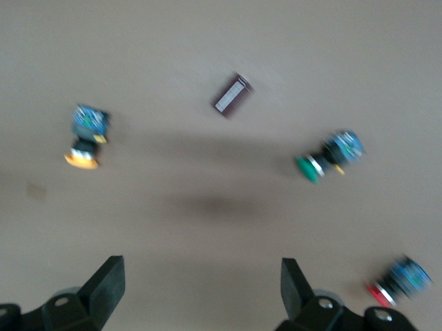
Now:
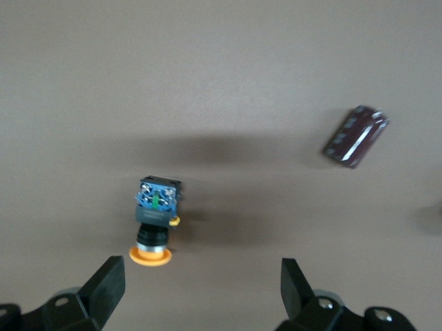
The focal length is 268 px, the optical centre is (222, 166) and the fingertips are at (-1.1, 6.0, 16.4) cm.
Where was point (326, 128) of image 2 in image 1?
[215, 87]
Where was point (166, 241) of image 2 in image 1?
[93, 152]
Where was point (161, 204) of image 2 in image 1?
[90, 124]
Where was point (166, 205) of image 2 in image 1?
[94, 126]
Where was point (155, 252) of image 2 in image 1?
[84, 157]
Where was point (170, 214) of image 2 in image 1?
[97, 132]
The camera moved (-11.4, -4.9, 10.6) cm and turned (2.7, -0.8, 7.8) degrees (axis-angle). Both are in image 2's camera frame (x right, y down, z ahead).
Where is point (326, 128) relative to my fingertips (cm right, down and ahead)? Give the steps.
Match in image 1: (215, 87)
Lens distortion: small
Corrected for the turn = (215, 87) rotated by (-2.7, 0.8, -7.8) degrees = (209, 102)
Parallax in x = 209 - 326 = -117 px
Pixels from centre = 209 - 222 = -13 px
Depth = (focal length · move right - pixels from centre · move ahead) / parallax = (268 · (-11.4) - (-13) · 10.6) / (-117) = (-3055.2 - (-137.8)) / (-117) = -2917.4 / (-117) = 24.9 cm
Right of the camera = (x - centre x) · depth / focal length = (326 - 222) · 24.9 / 268 = 9.7 cm
Down from the camera = (y - centre y) · depth / focal length = (128 - 166) · 24.9 / 268 = -3.5 cm
Offset = (right, down, depth) - fingertips = (9.7, -3.5, 24.9) - (-1.1, 6.0, 16.4) = (10.8, -9.5, 8.5) cm
Would the fingertips close on that exact spot? no
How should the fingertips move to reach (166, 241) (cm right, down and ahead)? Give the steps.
Match in image 1: (93, 152)
Lens distortion: small
Corrected for the turn = (93, 152) rotated by (-2.7, 0.8, -7.8) degrees = (98, 182)
Parallax in x = 98 - 166 = -68 px
Pixels from centre = 98 - 222 = -124 px
Depth = (focal length · move right - pixels from centre · move ahead) / parallax = (268 · (-11.4) - (-124) · 10.6) / (-68) = (-3055.2 - (-1314.4)) / (-68) = -1740.8 / (-68) = 25.6 cm
Right of the camera = (x - centre x) · depth / focal length = (166 - 222) · 25.6 / 268 = -5.3 cm
Down from the camera = (y - centre y) · depth / focal length = (241 - 166) · 25.6 / 268 = 7.2 cm
Offset = (right, down, depth) - fingertips = (-5.3, 7.2, 25.6) - (-1.1, 6.0, 16.4) = (-4.2, 1.2, 9.2) cm
Would the fingertips close on that exact spot? no
